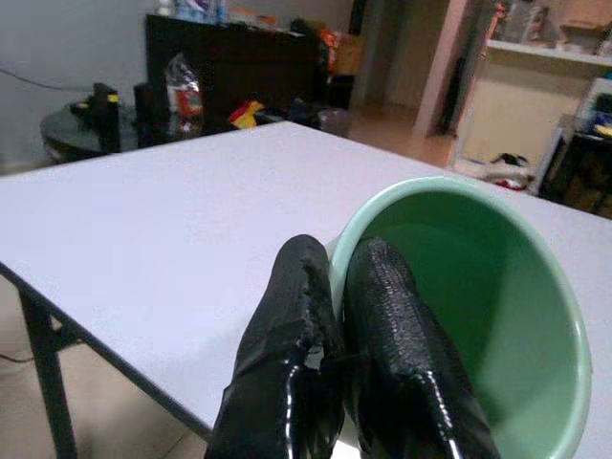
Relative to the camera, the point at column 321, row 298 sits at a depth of 68 millimetres.
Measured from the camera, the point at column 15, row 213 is 428 millimetres away.
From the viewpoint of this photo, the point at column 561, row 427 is 91 millimetres away.
